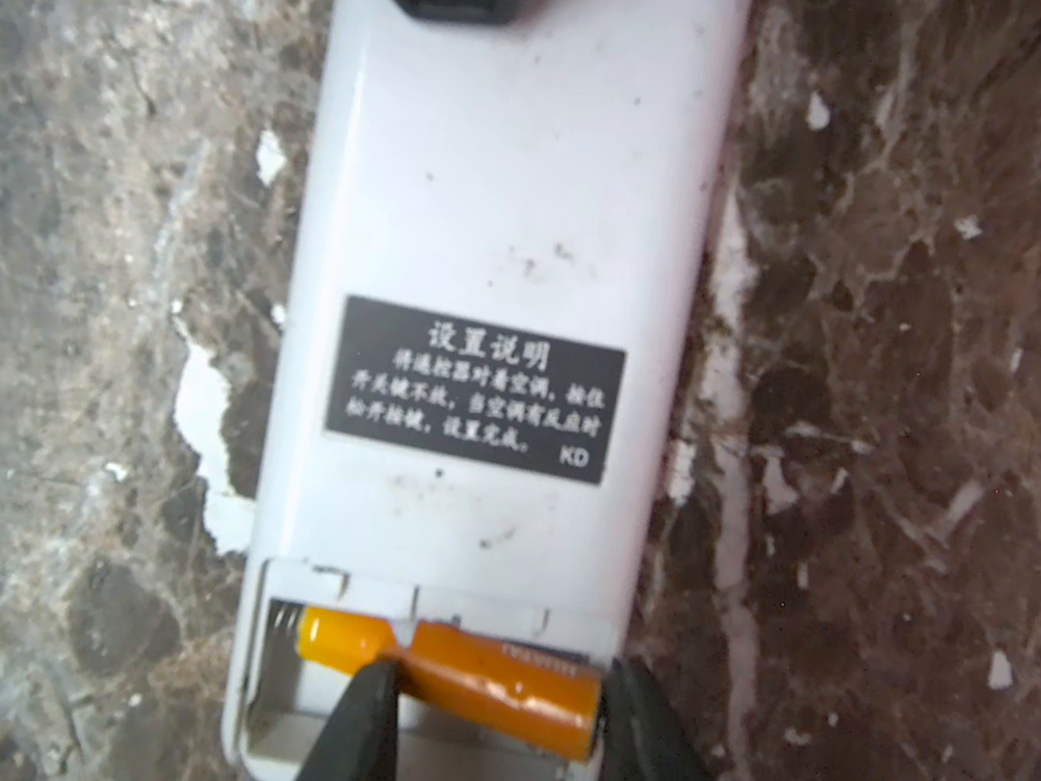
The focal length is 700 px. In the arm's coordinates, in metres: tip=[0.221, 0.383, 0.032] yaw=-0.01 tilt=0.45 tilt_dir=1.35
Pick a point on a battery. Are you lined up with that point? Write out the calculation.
Battery: pixel (505, 685)
Going straight down, the gripper lands at: (487, 701)
Offset right in the picture ≈ 0.003 m
Offset up in the picture ≈ 0.004 m
Picture right, in the arm's axes = (cos(yaw), sin(yaw)) = (cos(-0.01), sin(-0.01)) = (1.000, -0.010)
Picture up, in the arm's axes = (-sin(yaw), cos(yaw)) = (0.010, 1.000)
Move = offset right × picture right + offset up × picture up = 0.003 × (1.000, -0.010) + 0.004 × (0.010, 1.000) = (0.003, 0.004) m
Goal = tip + move = (0.221, 0.383) + (0.003, 0.004) = (0.224, 0.387) m
Length of the move = √(0.003² + 0.004²) = 0.005 m
Lined up (within 0.02 m)? 0.005 < 0.02, so yes
